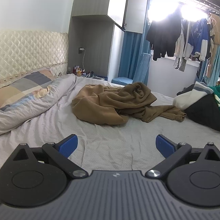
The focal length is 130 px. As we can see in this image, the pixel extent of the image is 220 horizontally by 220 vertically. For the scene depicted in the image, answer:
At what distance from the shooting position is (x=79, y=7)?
1324 mm

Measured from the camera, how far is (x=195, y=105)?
31.52 inches

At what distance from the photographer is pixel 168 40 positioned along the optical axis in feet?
4.833

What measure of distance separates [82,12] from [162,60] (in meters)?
1.845

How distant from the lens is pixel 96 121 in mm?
726

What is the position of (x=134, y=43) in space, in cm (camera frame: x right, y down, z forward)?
(49.3, -138.4, 239.9)

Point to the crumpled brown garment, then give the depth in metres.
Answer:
[117,105], 0.805 metres

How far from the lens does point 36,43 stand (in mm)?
967

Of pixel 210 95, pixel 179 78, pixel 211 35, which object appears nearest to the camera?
pixel 210 95

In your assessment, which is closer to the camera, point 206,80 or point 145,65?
point 206,80

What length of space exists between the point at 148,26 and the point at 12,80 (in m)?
2.512

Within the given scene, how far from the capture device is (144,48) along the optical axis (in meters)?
2.334

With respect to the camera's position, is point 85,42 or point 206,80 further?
point 85,42

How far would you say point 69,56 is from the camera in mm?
1647

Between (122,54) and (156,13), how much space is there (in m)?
1.197

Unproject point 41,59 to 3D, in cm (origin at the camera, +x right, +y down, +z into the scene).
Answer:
(-70.8, -51.3, 110.5)

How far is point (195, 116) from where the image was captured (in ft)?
2.663

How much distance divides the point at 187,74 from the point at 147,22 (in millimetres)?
1428
